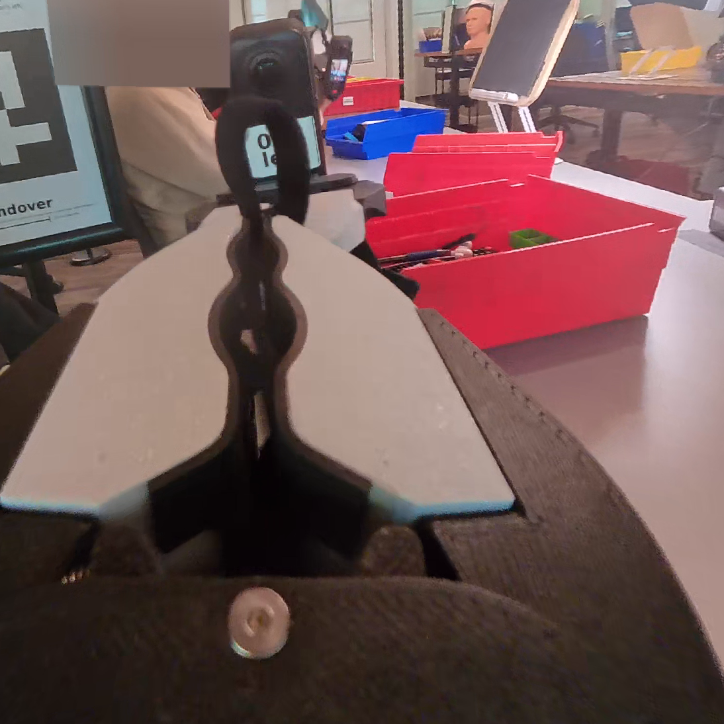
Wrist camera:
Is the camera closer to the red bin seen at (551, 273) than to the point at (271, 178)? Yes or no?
no

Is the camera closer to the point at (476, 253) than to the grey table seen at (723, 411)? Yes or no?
no

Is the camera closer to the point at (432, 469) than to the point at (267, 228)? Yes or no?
yes

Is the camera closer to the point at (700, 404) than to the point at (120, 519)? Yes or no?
no

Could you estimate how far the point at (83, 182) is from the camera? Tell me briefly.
Around 0.526m.

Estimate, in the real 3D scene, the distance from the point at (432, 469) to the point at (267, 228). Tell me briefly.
Approximately 0.064m.

